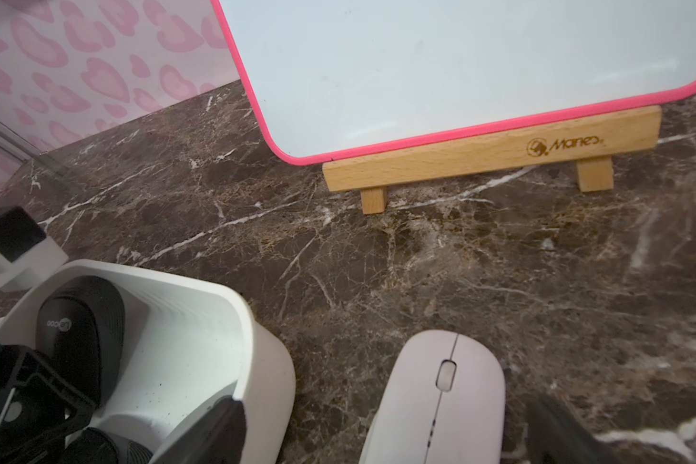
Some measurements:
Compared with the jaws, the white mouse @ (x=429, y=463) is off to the right.
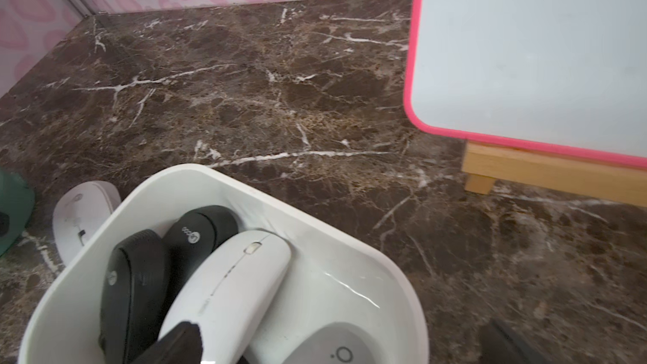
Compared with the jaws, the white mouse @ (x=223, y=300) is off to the left.
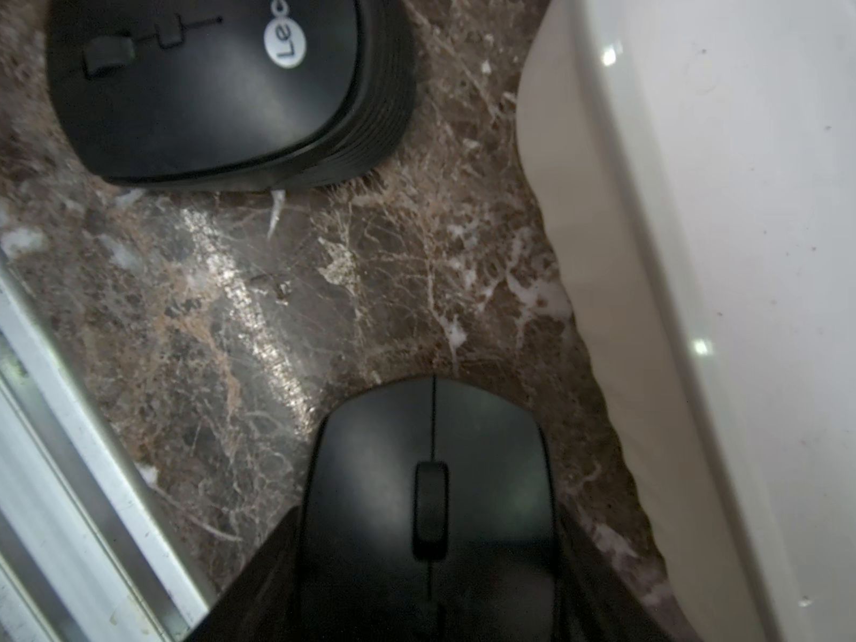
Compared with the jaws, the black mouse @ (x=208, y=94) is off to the left.
